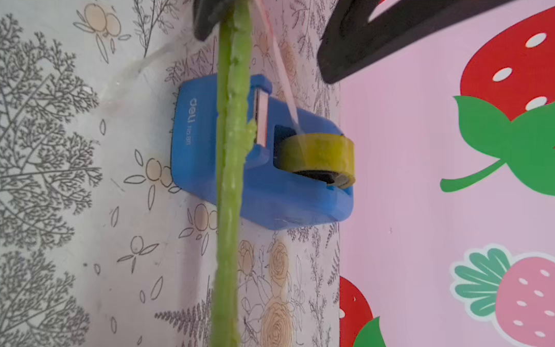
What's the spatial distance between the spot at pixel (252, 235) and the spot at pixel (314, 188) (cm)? 5.0
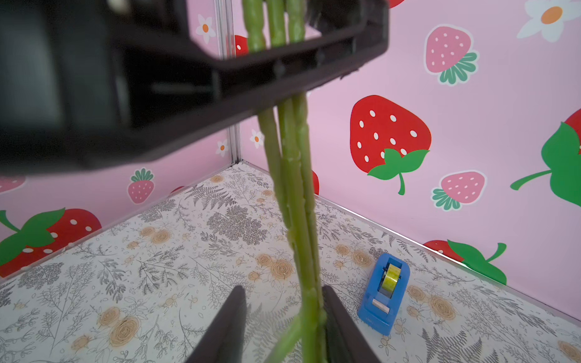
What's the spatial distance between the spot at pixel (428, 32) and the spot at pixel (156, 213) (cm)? 67.9
